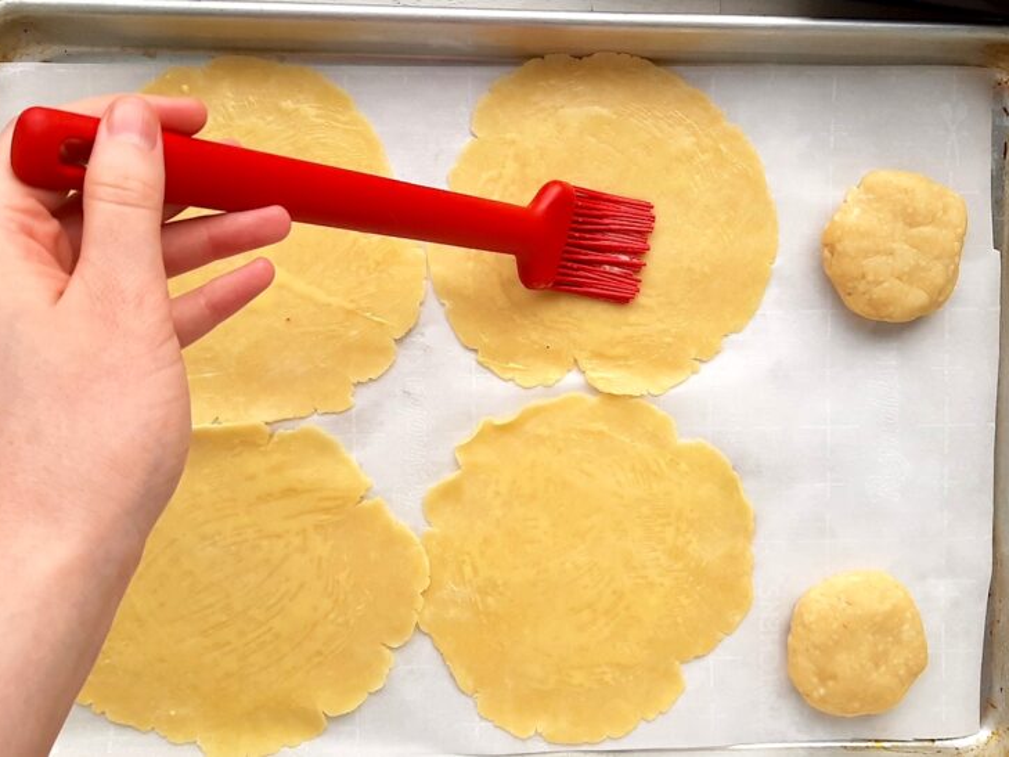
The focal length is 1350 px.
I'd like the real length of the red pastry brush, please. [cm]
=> I'd put the red pastry brush at 20.5cm.
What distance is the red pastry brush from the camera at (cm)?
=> Approximately 42.2cm.
